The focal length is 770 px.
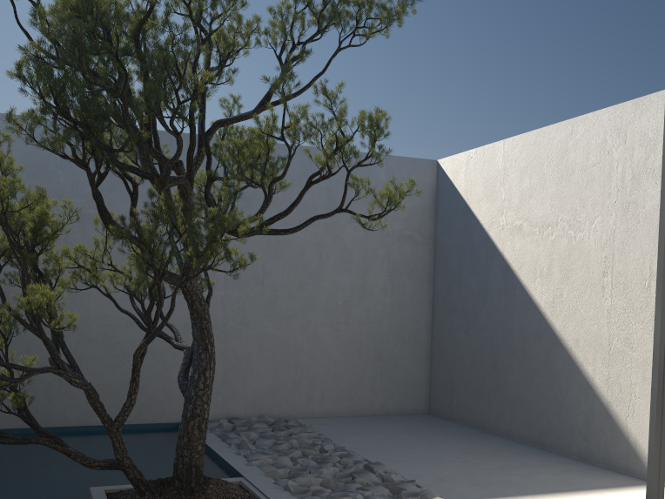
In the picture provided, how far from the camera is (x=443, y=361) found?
806cm

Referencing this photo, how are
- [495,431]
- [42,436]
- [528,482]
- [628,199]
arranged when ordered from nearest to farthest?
1. [42,436]
2. [528,482]
3. [628,199]
4. [495,431]

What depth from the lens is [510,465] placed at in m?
5.71

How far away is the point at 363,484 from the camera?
4.92m

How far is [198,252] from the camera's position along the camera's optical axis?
3.92 meters

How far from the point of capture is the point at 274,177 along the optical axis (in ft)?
12.3

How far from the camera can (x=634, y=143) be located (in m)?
5.72

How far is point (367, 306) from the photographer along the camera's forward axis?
8.09 meters

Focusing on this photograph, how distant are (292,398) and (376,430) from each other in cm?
104

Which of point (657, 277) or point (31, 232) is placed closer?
point (657, 277)

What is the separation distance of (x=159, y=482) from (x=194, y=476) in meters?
0.28

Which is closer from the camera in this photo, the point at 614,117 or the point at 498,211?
the point at 614,117

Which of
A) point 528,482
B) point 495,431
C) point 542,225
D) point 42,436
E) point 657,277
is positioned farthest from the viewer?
point 495,431

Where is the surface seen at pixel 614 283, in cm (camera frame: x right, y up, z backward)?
(213, -25, -577)

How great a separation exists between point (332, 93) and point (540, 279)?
3.44m

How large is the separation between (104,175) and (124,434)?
376 cm

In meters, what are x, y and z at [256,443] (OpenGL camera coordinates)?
(-0.63, -1.60, -6.24)

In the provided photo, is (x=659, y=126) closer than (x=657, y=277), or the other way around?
(x=657, y=277)

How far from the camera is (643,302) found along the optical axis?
5.49 meters

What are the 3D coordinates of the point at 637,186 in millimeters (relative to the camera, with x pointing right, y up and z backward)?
(2220, 453, -5644)

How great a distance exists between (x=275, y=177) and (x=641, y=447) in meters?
3.46

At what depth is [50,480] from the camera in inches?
202

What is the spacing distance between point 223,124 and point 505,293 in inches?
148
